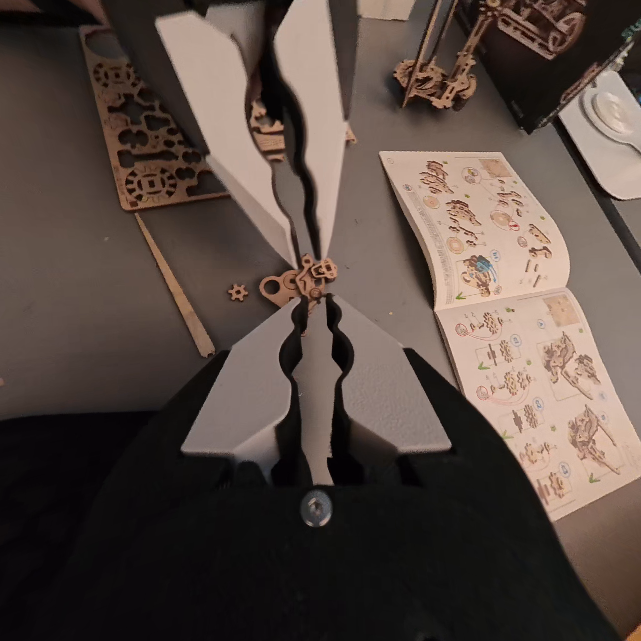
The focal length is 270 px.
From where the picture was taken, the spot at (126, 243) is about 168 mm away.
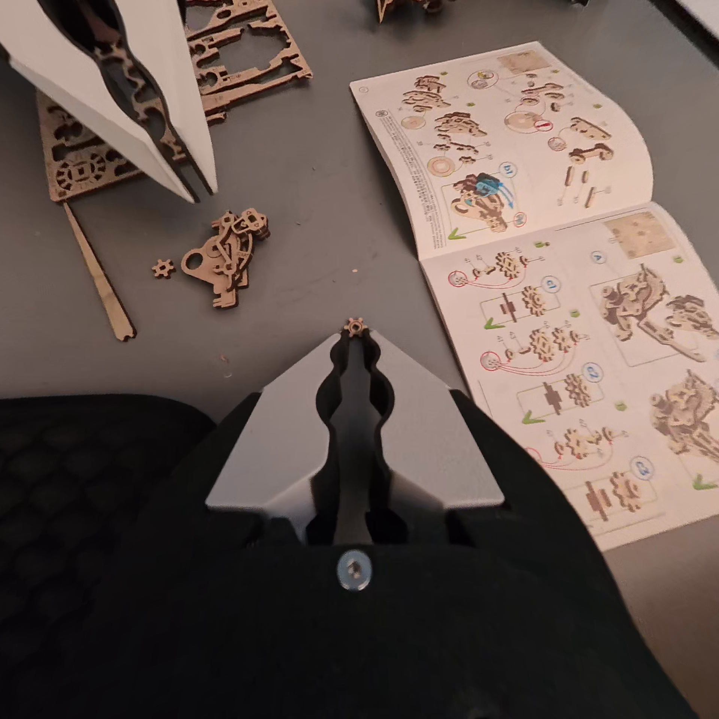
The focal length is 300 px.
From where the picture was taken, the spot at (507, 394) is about 145 mm away.
